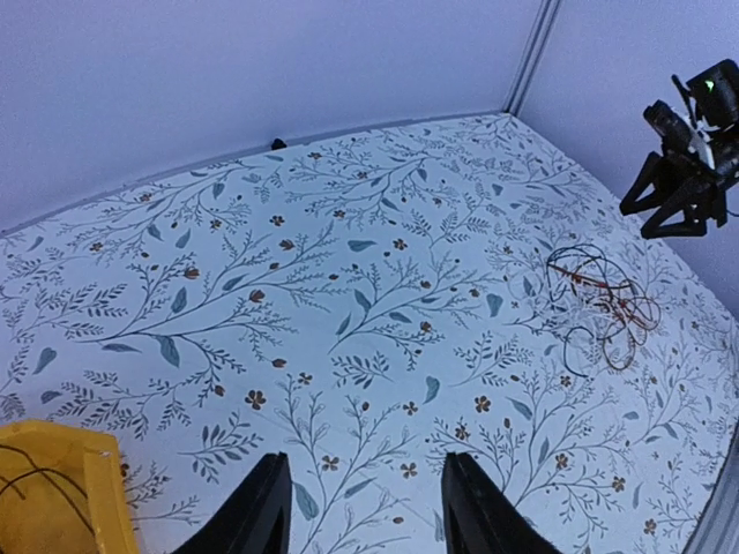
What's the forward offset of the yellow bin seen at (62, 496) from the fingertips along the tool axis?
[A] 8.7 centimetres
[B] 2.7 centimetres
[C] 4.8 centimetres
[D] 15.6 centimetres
C
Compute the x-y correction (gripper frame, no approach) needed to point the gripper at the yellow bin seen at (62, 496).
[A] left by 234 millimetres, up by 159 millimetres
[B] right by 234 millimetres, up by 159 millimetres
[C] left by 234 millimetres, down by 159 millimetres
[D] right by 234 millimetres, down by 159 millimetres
C
